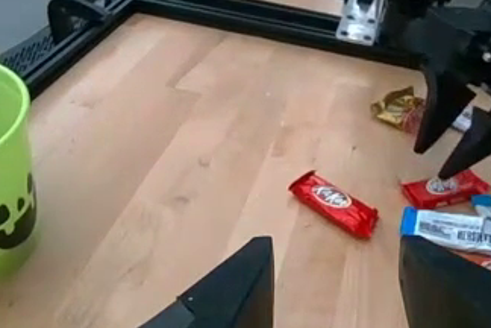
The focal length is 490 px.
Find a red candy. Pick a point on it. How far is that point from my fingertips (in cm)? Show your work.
Where the fingertips would meet: at (335, 266), depth ≈ 11.0 cm
Red candy: at (318, 193), depth ≈ 43.3 cm
Ahead = object depth - fingertip depth = 43.3 - 11.0 = 32.3 cm
Right of the fingertips ≈ 1.5 cm
Down from the fingertips ≈ -0.8 cm
Total distance = √(ahead² + right² + down²) = √(32.3² + 1.5² + (-0.8)²) = 32.3 cm
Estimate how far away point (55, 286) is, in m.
0.35
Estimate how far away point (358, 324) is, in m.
0.35
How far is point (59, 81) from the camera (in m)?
0.54
